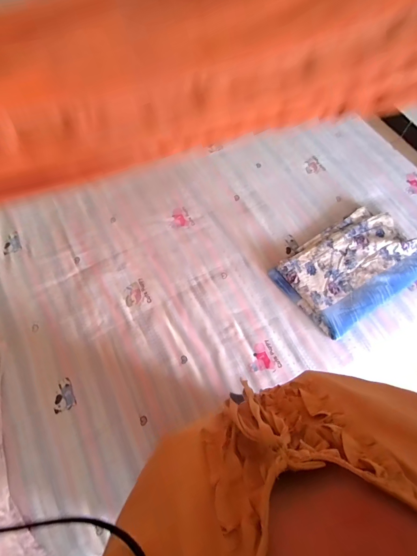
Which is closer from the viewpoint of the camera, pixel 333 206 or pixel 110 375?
pixel 110 375

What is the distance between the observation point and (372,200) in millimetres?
1265

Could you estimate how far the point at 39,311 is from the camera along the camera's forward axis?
1.075 meters

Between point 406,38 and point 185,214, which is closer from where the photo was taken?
point 406,38

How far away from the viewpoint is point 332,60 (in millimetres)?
237

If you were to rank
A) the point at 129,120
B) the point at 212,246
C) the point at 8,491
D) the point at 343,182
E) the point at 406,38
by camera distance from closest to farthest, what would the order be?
the point at 129,120 → the point at 406,38 → the point at 8,491 → the point at 212,246 → the point at 343,182

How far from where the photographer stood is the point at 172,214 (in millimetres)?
1221

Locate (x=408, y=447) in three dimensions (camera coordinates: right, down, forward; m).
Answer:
(0.141, 0.119, 0.208)

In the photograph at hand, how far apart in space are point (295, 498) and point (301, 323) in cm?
87.5

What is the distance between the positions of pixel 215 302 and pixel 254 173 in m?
0.638

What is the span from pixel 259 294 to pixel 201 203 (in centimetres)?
44.7

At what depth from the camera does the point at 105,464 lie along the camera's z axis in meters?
0.880

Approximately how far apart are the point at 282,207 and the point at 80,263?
0.813 m

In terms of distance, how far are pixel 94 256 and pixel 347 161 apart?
3.728 ft

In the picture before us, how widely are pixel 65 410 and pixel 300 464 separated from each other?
0.919 meters

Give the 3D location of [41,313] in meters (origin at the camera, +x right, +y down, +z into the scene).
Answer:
(-0.569, 0.123, 1.070)

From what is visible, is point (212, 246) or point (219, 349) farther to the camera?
point (212, 246)

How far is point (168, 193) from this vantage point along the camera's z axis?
1.265 meters

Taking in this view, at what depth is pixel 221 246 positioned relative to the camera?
117.3cm

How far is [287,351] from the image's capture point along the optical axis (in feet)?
3.256

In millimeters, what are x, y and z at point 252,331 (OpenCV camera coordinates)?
(152, 182, 1029)

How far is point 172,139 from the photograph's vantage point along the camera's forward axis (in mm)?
231

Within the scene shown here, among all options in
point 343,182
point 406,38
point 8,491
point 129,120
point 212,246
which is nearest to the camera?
point 129,120
